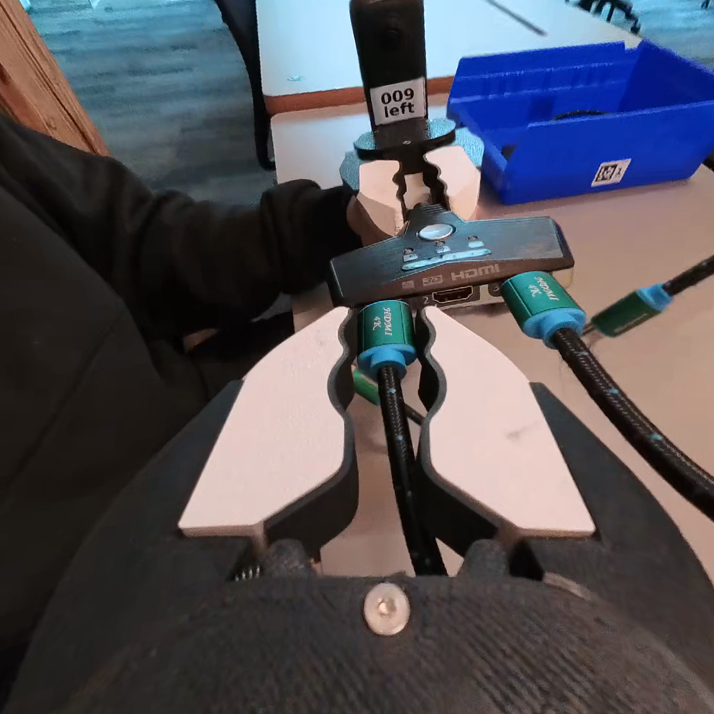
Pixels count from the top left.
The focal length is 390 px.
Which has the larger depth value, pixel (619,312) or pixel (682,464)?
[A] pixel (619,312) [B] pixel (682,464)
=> A
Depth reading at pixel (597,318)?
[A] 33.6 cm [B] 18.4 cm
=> B
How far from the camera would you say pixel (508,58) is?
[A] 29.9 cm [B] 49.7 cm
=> B
